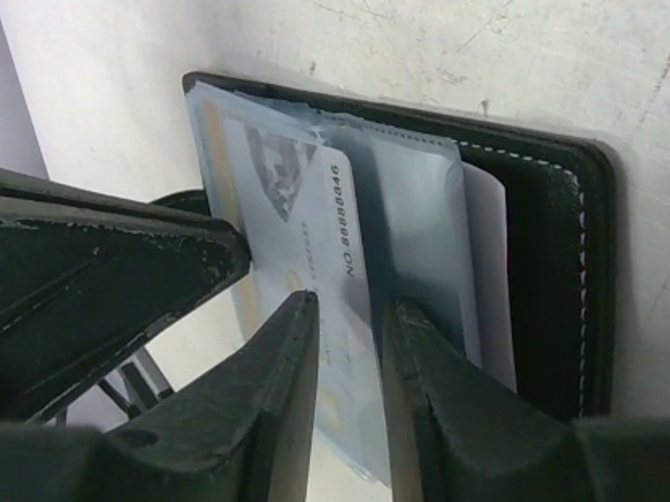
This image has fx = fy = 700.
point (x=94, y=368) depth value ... 181 mm
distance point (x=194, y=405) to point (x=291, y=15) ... 99 mm
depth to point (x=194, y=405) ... 86 mm
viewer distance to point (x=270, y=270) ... 185 mm
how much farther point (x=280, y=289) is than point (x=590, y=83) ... 92 mm
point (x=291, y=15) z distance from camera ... 154 mm
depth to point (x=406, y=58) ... 125 mm
